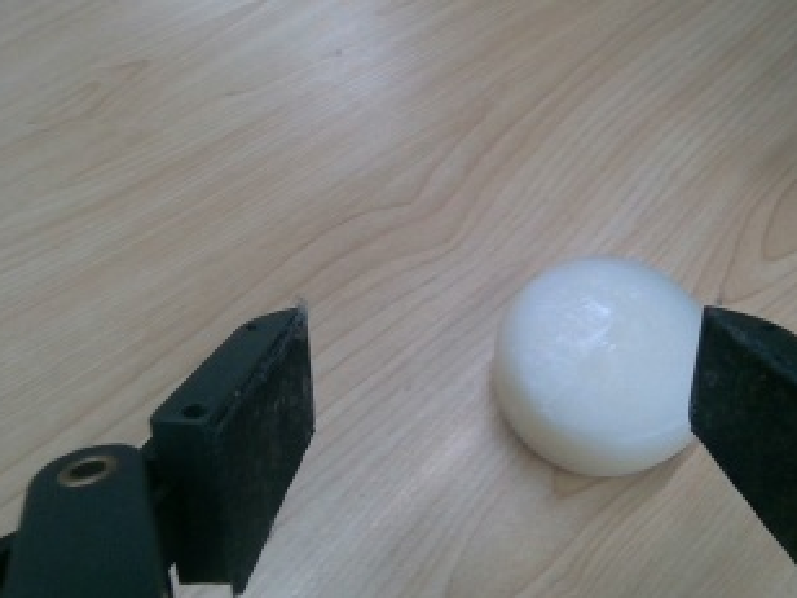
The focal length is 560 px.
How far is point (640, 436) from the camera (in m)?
0.153
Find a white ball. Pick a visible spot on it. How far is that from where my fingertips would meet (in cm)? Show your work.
Where the fingertips would meet: at (490, 348), depth ≈ 11.4 cm
White ball: at (596, 345), depth ≈ 15.9 cm
Forward = object depth - fingertip depth = 15.9 - 11.4 = 4.5 cm
Right of the fingertips ≈ 3.4 cm
Down from the fingertips ≈ 0.2 cm
Distance = sqrt(forward^2 + right^2 + down^2) = sqrt(4.5^2 + 3.4^2 + 0.2^2) = 5.6 cm
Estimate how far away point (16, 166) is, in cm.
24.5
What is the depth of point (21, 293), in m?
0.214
